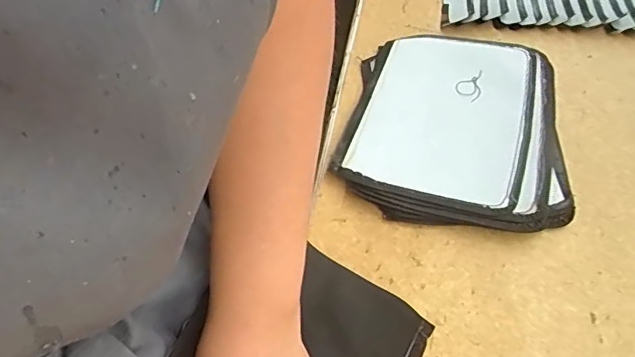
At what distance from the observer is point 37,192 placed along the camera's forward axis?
0.135m

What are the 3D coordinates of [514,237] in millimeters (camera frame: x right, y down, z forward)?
(152, 45, 381)

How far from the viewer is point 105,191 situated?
0.153 meters

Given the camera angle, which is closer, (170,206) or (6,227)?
(6,227)

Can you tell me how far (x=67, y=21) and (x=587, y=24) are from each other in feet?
1.818

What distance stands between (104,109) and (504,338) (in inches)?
11.69

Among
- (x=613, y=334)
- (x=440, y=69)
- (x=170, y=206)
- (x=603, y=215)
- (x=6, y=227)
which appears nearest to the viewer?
(x=6, y=227)

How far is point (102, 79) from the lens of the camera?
136mm

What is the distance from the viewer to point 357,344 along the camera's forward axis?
1.086ft

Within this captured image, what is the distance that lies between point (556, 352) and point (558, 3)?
0.424 metres

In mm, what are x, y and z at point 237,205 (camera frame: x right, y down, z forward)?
(-42, 14, 261)

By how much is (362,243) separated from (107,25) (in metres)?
0.290

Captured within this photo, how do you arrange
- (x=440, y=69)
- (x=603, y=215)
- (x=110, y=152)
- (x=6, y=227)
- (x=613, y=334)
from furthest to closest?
(x=440, y=69) → (x=603, y=215) → (x=613, y=334) → (x=110, y=152) → (x=6, y=227)

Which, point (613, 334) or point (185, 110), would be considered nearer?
point (185, 110)

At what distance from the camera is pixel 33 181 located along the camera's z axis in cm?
13.4

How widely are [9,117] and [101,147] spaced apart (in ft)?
0.087

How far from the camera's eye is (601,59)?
0.492 metres

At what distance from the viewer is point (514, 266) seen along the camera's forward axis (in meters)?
0.367

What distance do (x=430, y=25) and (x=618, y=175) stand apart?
0.261 m

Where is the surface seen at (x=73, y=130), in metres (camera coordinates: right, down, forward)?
(-0.068, -0.013, 0.139)

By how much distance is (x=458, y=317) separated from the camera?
0.347 m

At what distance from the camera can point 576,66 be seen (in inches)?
19.29
